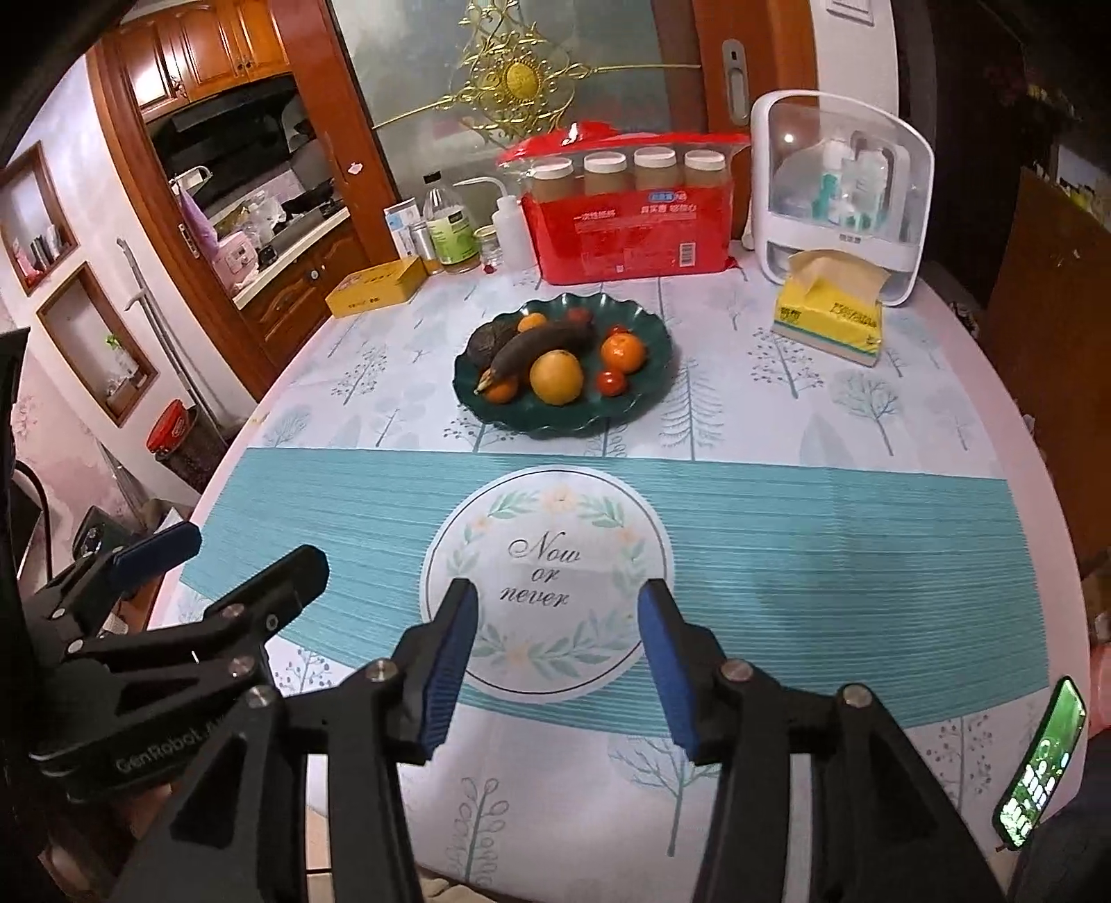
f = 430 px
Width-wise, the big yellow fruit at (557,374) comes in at 5.3 cm.
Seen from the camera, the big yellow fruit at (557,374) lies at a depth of 39.7 cm.
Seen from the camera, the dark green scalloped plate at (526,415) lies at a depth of 42.1 cm.
